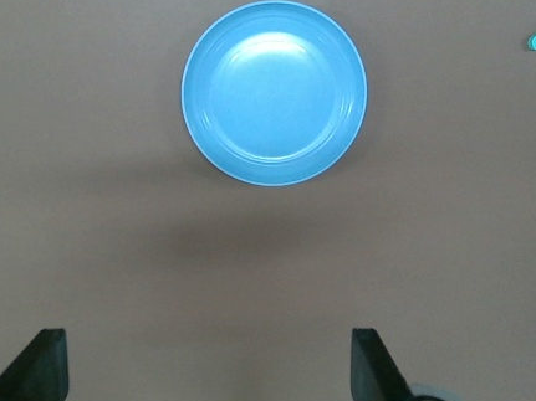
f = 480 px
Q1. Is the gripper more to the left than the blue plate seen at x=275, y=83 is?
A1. yep

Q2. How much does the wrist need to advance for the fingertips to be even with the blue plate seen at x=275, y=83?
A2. 0.373 meters

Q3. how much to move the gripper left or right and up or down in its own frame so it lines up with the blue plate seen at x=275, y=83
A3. right: 0.047 meters; up: 0.110 meters

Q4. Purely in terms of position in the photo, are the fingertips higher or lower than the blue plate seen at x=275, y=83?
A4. lower

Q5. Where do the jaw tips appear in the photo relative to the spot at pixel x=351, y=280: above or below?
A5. below

